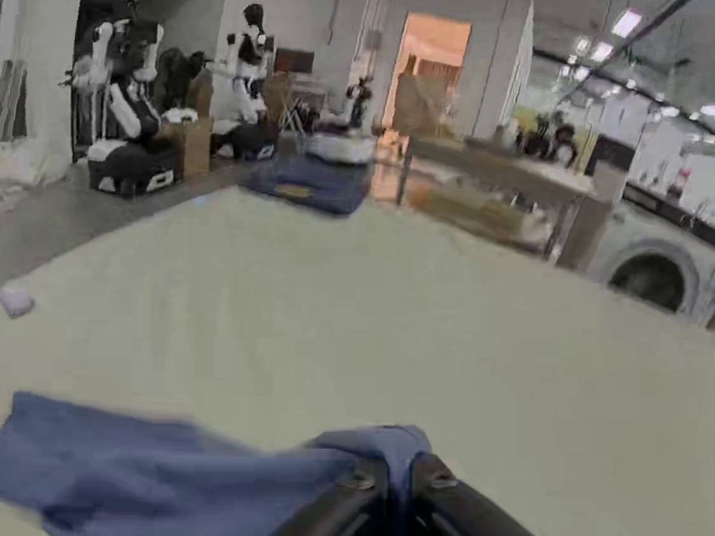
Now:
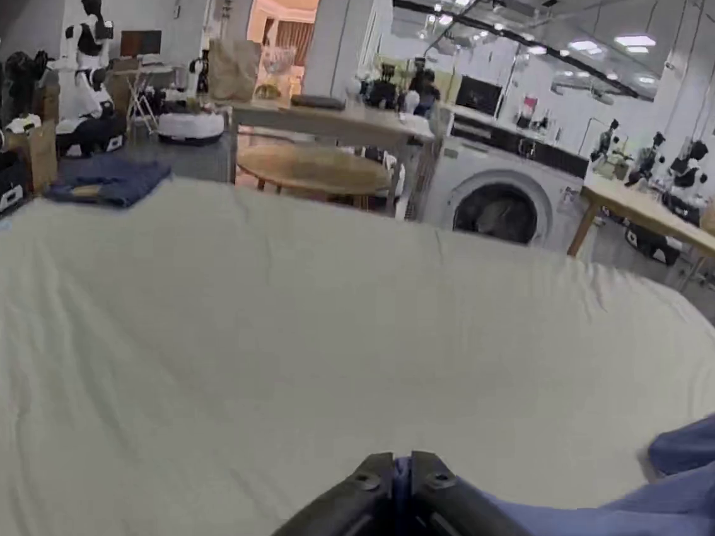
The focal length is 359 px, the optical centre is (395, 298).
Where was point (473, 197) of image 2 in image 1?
[627, 263]
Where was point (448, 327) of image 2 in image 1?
[643, 382]
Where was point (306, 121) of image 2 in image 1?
[483, 165]
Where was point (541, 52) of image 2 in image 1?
[674, 113]
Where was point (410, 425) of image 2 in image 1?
[632, 460]
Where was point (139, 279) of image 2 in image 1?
[377, 289]
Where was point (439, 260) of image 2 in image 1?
[622, 320]
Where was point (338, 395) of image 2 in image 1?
[579, 427]
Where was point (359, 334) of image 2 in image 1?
[582, 377]
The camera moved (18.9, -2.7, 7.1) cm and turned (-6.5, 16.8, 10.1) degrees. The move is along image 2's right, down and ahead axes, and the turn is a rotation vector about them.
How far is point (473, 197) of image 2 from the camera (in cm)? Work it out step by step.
Same point in image 1: (627, 263)
Lens distortion: too large to triangulate
Depth: about 131.2 cm
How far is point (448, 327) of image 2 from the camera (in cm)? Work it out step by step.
Same point in image 1: (643, 382)
Lens distortion: too large to triangulate
Depth: about 55.2 cm
